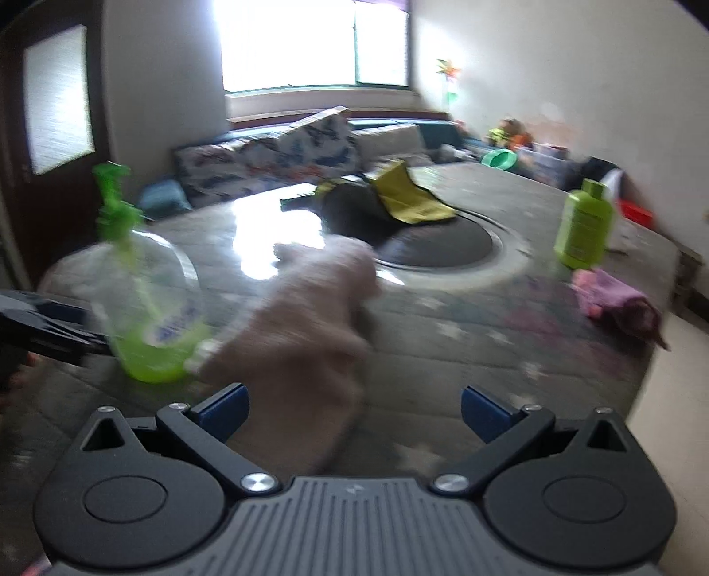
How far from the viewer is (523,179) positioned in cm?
83.1

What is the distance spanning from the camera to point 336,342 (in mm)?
207

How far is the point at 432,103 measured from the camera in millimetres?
2796

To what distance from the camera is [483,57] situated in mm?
2072

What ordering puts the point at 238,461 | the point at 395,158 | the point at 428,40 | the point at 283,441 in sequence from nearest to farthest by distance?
the point at 238,461
the point at 283,441
the point at 395,158
the point at 428,40

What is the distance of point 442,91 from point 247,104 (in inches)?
71.77

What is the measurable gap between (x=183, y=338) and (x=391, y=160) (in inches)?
85.30

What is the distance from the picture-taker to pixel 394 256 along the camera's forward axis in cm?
41.1

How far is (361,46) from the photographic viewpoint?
249.3cm

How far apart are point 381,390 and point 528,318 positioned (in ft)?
0.567

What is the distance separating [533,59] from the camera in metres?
1.727

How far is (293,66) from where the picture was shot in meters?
2.340

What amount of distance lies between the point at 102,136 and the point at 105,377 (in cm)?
207.6

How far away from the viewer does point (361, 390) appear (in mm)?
233

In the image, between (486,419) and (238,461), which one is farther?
(486,419)

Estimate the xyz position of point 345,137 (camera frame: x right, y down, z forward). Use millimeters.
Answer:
(-58, -1125, 1969)

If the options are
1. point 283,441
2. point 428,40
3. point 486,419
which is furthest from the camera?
point 428,40

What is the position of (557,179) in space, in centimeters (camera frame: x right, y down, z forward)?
(141.1, -89.3, 185.3)

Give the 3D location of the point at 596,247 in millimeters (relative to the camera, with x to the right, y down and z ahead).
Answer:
(321, -80, 346)

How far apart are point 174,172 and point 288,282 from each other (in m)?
1.931

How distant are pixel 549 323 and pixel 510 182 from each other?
25.38 inches

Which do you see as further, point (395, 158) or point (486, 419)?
point (395, 158)
